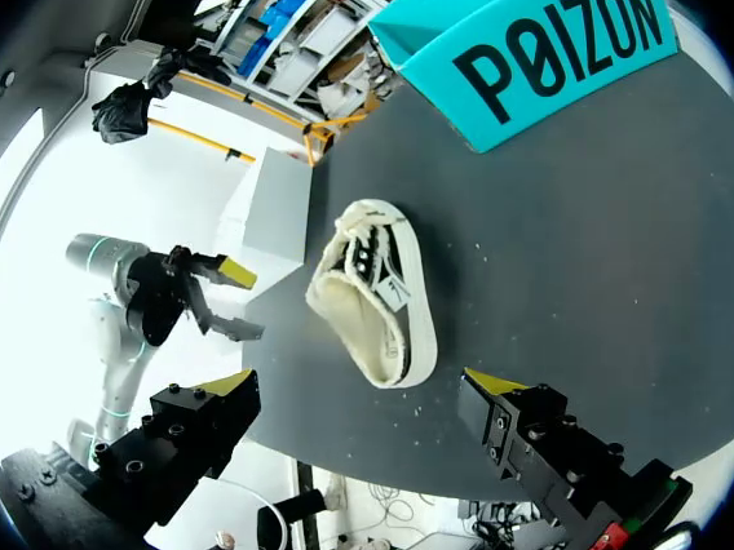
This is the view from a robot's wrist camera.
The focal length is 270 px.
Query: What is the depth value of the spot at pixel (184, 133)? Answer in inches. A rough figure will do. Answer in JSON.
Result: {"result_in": 44}
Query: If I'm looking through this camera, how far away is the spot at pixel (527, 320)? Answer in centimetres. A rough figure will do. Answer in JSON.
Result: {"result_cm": 22}
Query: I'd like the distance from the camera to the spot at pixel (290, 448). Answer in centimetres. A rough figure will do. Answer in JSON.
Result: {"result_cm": 44}
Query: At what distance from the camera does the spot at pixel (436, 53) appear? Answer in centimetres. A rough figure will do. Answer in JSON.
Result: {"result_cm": 18}
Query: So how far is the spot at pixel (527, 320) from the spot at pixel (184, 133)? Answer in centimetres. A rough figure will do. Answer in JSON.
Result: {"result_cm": 168}
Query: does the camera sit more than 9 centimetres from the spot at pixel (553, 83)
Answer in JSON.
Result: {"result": true}
